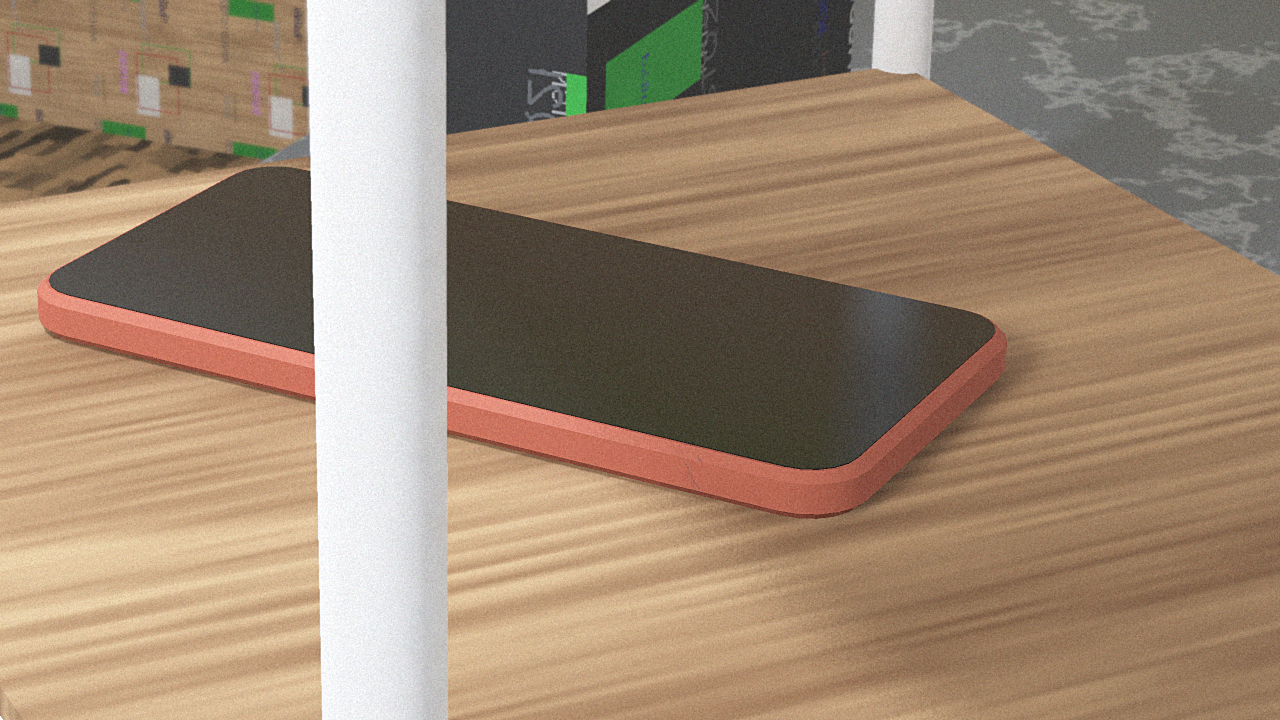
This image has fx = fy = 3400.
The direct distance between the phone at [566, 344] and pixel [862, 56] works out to 86 cm.
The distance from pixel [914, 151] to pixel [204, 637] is 23 cm.
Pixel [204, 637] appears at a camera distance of 48 cm.
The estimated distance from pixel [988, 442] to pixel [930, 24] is 19 cm.
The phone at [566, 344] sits 55 cm from the camera.
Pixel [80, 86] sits 399 cm from the camera.
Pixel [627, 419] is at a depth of 53 cm.
